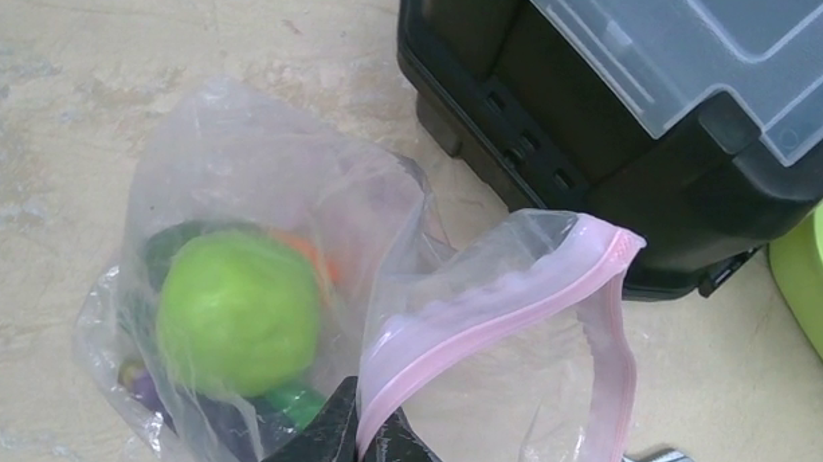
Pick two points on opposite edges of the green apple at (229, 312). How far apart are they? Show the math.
Physical span ≈ 8.5 cm
Opposite edges: (157, 312), (318, 312)
Span in pixels = 318 - 157 = 161 px
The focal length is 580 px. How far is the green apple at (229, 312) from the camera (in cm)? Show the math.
Depth = focal length * physical span / span in pixels = 580 * 8.5 / 161 = 30.6 cm
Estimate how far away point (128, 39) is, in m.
0.395
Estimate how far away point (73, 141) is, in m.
0.386
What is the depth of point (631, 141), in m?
0.215
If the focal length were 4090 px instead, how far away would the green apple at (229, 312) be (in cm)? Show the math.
Depth = focal length * physical span / span in pixels = 4090 * 8.5 / 161 = 215.9 cm
